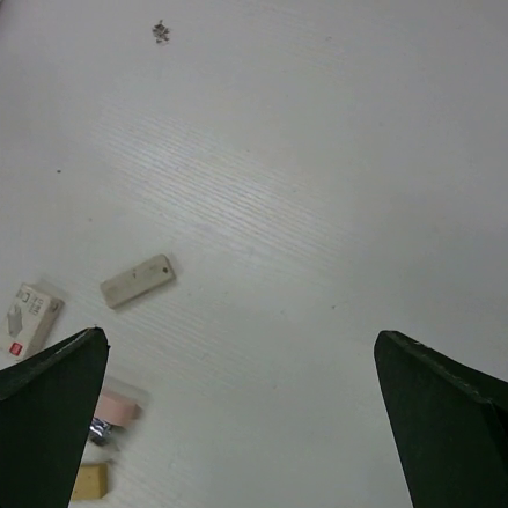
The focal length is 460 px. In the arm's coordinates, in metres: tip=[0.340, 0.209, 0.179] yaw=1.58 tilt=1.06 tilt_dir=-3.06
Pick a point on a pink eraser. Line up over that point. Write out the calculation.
Pink eraser: at (117, 410)
Where the gripper would land: (278, 354)
Error right in the picture ≈ -0.109 m
Error up in the picture ≈ -0.037 m
Picture right, in the arm's axes = (cos(yaw), sin(yaw)) = (cos(1.58), sin(1.58)) = (-0.009, 1.000)
Picture up, in the arm's axes = (-sin(yaw), cos(yaw)) = (-1.000, -0.009)
Move = error right · picture right + error up · picture up = -0.109 · (-0.009, 1.000) + (-0.037) · (-1.000, -0.009) = (0.038, -0.109) m
New position = tip + move = (0.340, 0.209) + (0.038, -0.109) = (0.378, 0.100) m
Distance to move = √(0.038² + (-0.109)²) = 0.115 m
Already lined up (within 0.02 m)? 0.115 ≥ 0.02, so no
